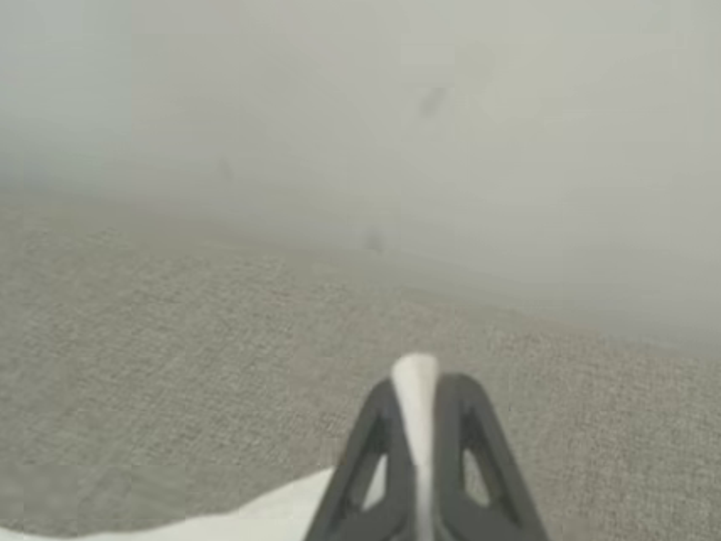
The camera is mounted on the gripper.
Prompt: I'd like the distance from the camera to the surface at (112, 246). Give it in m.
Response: about 0.290 m

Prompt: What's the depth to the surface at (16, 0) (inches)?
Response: about 18.2 in

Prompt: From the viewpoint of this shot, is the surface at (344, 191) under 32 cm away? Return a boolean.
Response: false

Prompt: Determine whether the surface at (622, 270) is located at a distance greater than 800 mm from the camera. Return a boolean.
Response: false

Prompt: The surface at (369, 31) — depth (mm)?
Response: about 397 mm

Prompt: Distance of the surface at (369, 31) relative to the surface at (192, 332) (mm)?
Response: about 202 mm

